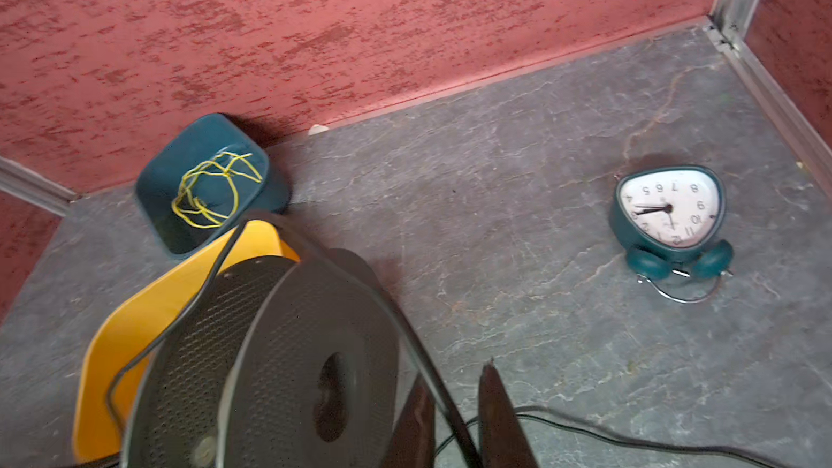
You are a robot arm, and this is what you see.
Suppose the image is rotated so its left edge becomes the top edge. Would the spool seen at column 276, row 389 be above or below the teal clock seen at column 669, row 208?
Answer: above
In the unaltered camera image, is the teal clock seen at column 669, row 208 to the left or right of the gripper?
Answer: right
In photo terms, if a rope tied to the spool seen at column 276, row 389 is pulled leftwards, does the spool seen at column 276, row 389 move away from the centre or toward the centre?
Answer: away from the centre
Suppose the image is rotated 180 degrees. Which of the teal clock seen at column 669, row 208 or the spool seen at column 276, row 389 would end up nearer the top edge?
Answer: the spool
